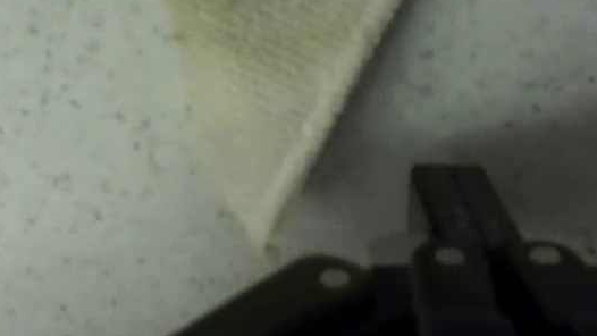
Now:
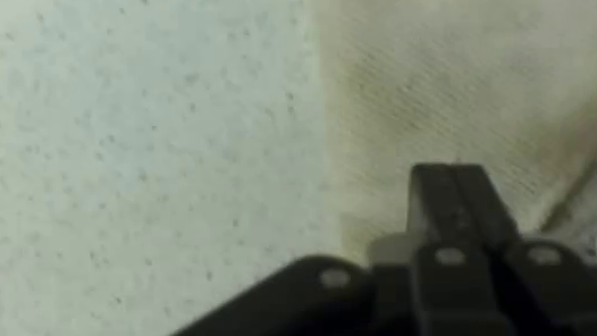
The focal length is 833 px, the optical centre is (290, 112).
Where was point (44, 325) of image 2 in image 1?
out of view
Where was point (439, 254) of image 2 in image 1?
on the gripper
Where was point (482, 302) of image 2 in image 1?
on the gripper
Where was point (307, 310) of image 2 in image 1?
on the gripper
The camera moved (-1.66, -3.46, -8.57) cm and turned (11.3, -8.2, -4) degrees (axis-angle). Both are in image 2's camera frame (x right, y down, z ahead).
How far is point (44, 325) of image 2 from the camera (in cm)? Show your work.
Same point in image 1: out of view, so can't triangulate
Estimated depth ≈ 28.2 cm
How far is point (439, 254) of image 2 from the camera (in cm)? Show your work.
Same point in image 1: it moves with the camera, so can't triangulate
Estimated depth ≈ 12.7 cm
